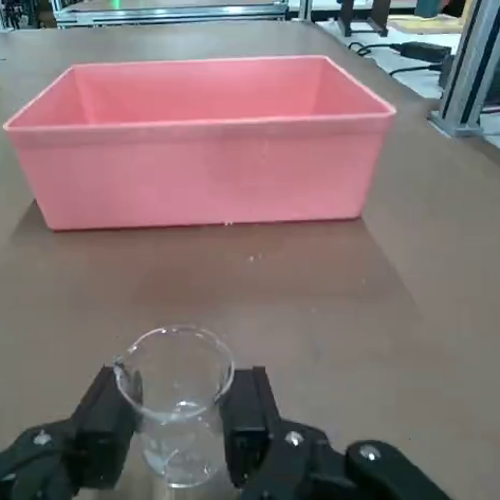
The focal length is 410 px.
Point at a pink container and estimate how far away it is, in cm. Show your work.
Location: (201, 136)
Endpoints: (16, 149), (385, 134)
Apparent size = sqrt((385 - 16)^2 + (149 - 134)^2) = 369 px
Actual size ≈ 30.1 cm
Distance from the camera = focal length * actual size / apparent size = 410 * 30.1 / 369 = 33.4 cm
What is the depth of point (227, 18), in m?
2.05
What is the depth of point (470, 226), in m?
0.38
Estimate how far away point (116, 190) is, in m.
0.36
